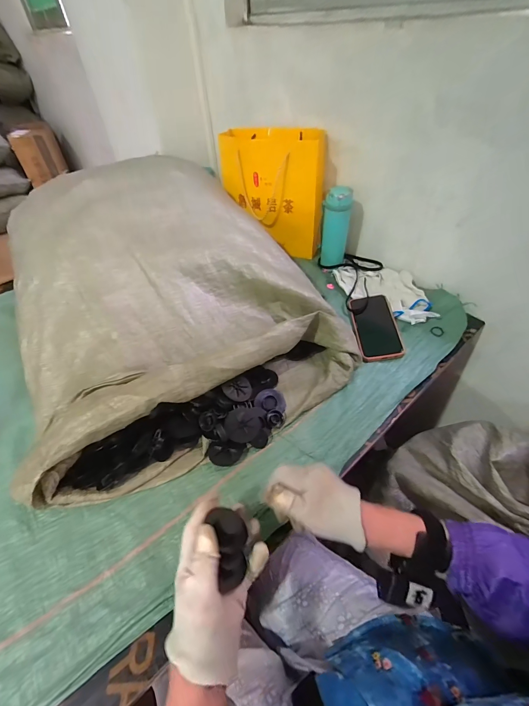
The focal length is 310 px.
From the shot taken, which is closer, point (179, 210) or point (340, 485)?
point (340, 485)

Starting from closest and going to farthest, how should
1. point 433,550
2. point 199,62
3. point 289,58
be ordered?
1. point 433,550
2. point 289,58
3. point 199,62

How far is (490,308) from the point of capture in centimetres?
58.0

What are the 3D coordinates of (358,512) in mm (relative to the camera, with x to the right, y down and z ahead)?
(97, 165, 319)

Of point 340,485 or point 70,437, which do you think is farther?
point 70,437

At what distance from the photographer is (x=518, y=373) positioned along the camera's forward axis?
1.955 feet

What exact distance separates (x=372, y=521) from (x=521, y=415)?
1.806ft

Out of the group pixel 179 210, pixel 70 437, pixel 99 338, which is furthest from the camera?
pixel 179 210

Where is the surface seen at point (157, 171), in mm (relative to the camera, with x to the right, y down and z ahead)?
(-207, -350, 593)

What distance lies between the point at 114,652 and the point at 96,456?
0.224 m

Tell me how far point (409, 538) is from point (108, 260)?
0.581 metres

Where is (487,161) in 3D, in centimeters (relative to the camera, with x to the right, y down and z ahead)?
(38.2, -32.8, 52.8)

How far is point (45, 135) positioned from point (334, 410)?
234.6 centimetres

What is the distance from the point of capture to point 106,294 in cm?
51.4

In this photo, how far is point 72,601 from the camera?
350mm

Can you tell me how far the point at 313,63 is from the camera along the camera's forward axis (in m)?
0.647

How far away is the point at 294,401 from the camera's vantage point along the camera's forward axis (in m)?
0.504

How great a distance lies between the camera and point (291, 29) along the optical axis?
64.9 cm

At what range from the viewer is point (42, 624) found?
336mm

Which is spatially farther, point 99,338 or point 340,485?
point 99,338

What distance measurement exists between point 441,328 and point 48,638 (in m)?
0.714

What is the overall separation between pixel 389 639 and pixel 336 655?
6.3cm

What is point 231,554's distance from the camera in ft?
1.083
